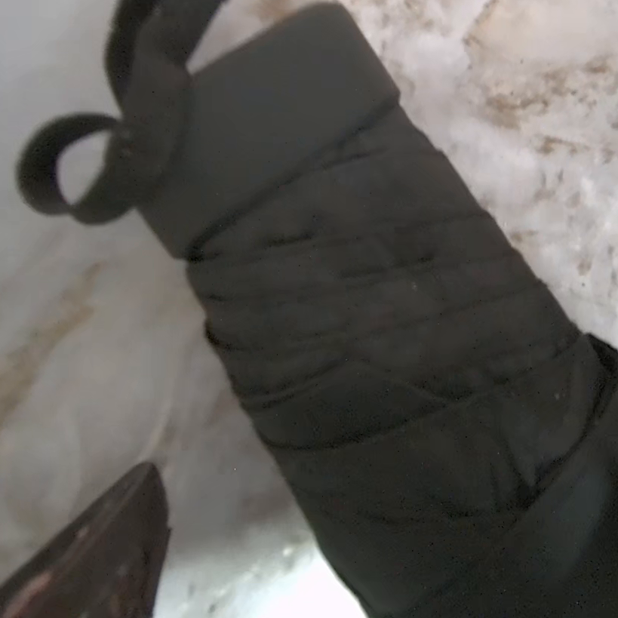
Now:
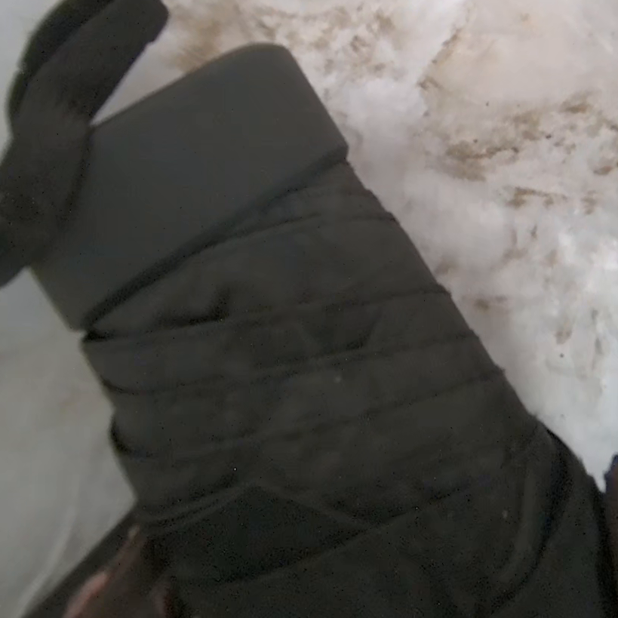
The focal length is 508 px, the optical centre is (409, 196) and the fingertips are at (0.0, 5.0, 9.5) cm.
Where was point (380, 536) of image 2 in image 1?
[458, 409]
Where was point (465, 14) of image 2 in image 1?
out of view
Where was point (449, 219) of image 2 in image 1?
[488, 162]
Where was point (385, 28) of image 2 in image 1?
out of view
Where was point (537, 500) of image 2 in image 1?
[584, 386]
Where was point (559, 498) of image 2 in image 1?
[605, 385]
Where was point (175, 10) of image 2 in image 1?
out of view
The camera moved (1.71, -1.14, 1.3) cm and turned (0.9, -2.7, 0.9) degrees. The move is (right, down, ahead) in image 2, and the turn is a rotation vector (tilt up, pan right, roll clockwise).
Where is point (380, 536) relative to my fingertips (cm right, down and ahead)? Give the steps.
In image 1: (458, 409)
Lens distortion: small
Corrected for the turn = (458, 409) rotated by (-0.9, 2.7, -0.9) degrees = (486, 419)
Disparity in y = 419 - 536 = -117 px
Pixels from centre = 419 - 196 = 223 px
Depth = (focal length * move down - pixels from centre * move ahead) / disparity = (508 * (-1.14) - 223 * 1.3) / (-117) = (-579.12 - 289.9) / (-117) = -869.02 / (-117) = 7.4 cm
Right of the camera ≈ -0.4 cm
Down from the camera ≈ 4.6 cm
Offset = (right, down, depth) - fingertips = (-0.4, 4.6, 7.4) - (0.0, 5.0, 9.5) = (-0.4, -0.4, -2.1) cm
Between the fingers? maybe
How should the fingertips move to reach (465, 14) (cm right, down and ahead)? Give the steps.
In image 1: out of view, so can't triangulate
Depth by eye ≈ 12.2 cm
Right of the camera ≈ 1.4 cm
Down from the camera ≈ -4.1 cm
Offset = (right, down, depth) - fingertips = (1.4, -4.1, 12.2) - (0.0, 5.0, 9.5) = (1.4, -9.1, 2.7) cm
Between the fingers? no
